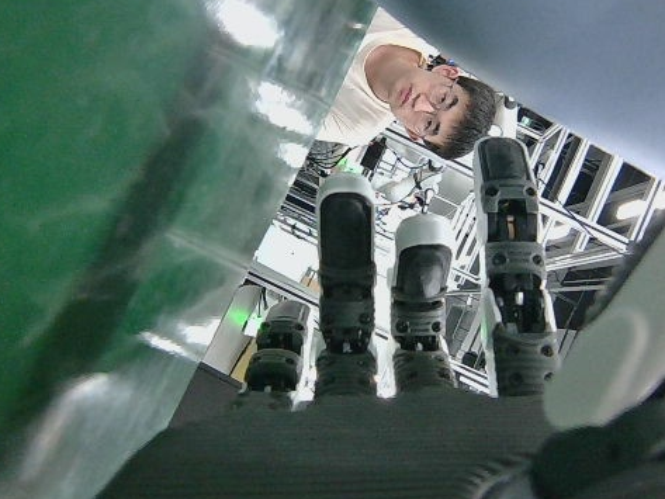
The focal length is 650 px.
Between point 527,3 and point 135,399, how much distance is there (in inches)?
4.63

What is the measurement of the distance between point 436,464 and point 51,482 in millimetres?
66

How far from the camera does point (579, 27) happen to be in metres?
0.122

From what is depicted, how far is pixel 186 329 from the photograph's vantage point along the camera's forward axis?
174mm

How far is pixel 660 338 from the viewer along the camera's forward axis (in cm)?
7.2

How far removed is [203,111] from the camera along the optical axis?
0.315 ft

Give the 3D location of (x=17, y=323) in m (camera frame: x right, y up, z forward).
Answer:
(-0.034, -0.008, 0.072)

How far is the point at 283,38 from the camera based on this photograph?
11.8cm

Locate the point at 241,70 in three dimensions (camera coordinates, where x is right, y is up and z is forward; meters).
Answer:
(-0.014, 0.028, 0.103)

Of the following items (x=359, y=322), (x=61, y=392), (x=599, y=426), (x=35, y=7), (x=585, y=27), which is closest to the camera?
(x=35, y=7)

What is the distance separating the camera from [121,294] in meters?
0.100

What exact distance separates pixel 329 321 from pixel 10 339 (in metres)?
0.140

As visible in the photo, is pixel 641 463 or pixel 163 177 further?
pixel 163 177

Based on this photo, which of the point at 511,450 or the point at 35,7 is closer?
the point at 35,7

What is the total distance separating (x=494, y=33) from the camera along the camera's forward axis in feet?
0.435

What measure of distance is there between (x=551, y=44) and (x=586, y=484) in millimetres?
88

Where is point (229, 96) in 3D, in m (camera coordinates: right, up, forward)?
(-0.016, 0.025, 0.105)

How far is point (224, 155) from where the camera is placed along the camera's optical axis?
119 mm

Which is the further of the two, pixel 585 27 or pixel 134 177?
pixel 585 27

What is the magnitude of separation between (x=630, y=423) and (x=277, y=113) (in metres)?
0.102

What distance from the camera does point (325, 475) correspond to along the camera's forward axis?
0.282 feet

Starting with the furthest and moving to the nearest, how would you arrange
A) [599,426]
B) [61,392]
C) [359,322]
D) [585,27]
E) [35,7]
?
[359,322] → [585,27] → [61,392] → [599,426] → [35,7]

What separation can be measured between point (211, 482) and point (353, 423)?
2.3 cm
